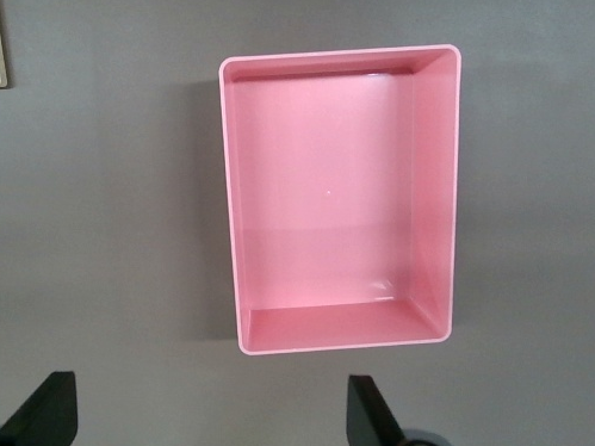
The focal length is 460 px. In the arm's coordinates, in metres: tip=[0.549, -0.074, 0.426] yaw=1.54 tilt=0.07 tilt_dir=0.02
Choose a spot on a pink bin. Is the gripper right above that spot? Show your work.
Pink bin: pixel (341, 137)
Going straight down, the gripper lands at: (232, 216)
Error right in the picture ≈ 0.133 m
Error up in the picture ≈ 0.078 m
Picture right, in the arm's axes = (cos(yaw), sin(yaw)) = (cos(1.54), sin(1.54)) = (0.031, 1.000)
Picture up, in the arm's axes = (-sin(yaw), cos(yaw)) = (-1.000, 0.031)
Move = error right * picture right + error up * picture up = 0.133 * (0.031, 1.000) + 0.078 * (-1.000, 0.031) = (-0.074, 0.135) m
Target = tip + move = (0.549, -0.074) + (-0.074, 0.135) = (0.475, 0.061) m
Distance to move = sqrt((-0.074)^2 + 0.135^2) = 0.154 m
Lined up (within 0.02 m)? 0.154 >= 0.02, so no
